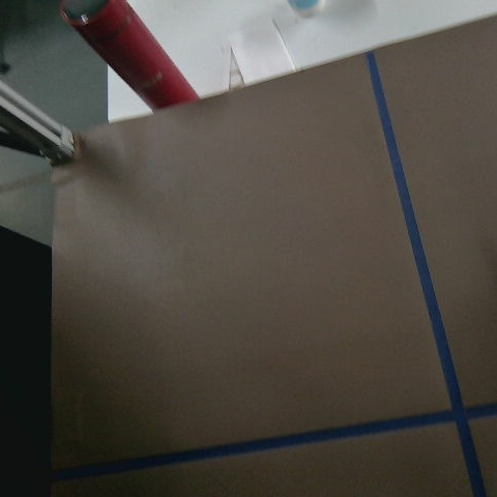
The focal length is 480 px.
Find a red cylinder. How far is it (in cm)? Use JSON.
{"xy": [114, 30], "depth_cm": 56.0}
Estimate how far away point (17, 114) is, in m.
0.547
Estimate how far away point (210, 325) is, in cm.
47.2
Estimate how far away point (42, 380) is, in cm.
51.5
